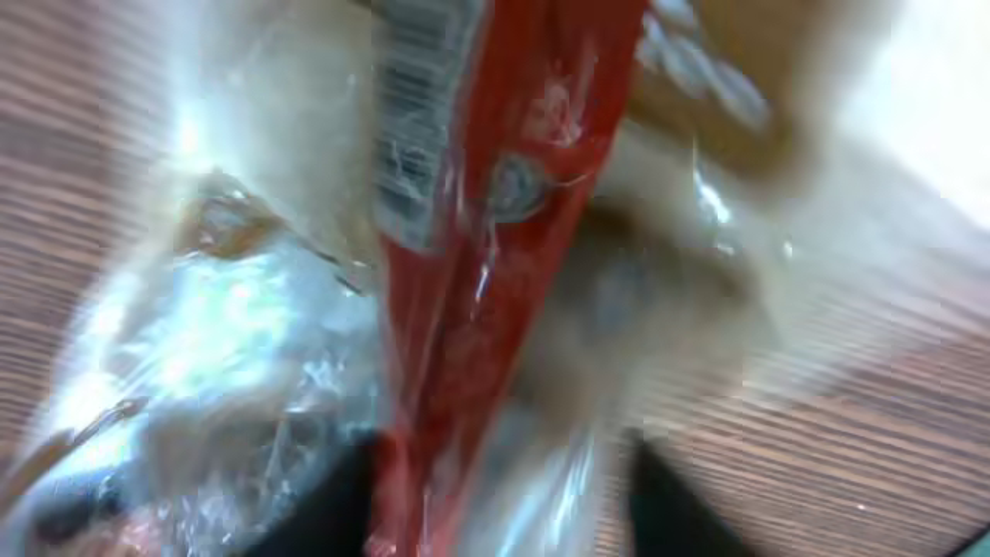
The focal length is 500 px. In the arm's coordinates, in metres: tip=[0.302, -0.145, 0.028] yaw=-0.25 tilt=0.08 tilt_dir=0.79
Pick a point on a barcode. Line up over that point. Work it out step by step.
Barcode: pixel (413, 126)
Spot straight below the gripper: (487, 356)
Error right in the picture: about -0.016 m
Error up in the picture: about 0.057 m
Picture right, in the arm's axes = (cos(yaw), sin(yaw)) = (cos(-0.25), sin(-0.25)) = (0.969, -0.247)
Picture up, in the arm's axes = (-sin(yaw), cos(yaw)) = (0.247, 0.969)
Move = error right * picture right + error up * picture up = -0.016 * (0.969, -0.247) + 0.057 * (0.247, 0.969) = (-0.001, 0.059) m
New position = tip + move = (0.302, -0.145) + (-0.001, 0.059) = (0.301, -0.086) m
Distance to move = sqrt((-0.001)^2 + 0.059^2) = 0.059 m
Lined up to begin with (within 0.02 m)? 0.059 >= 0.02, so no
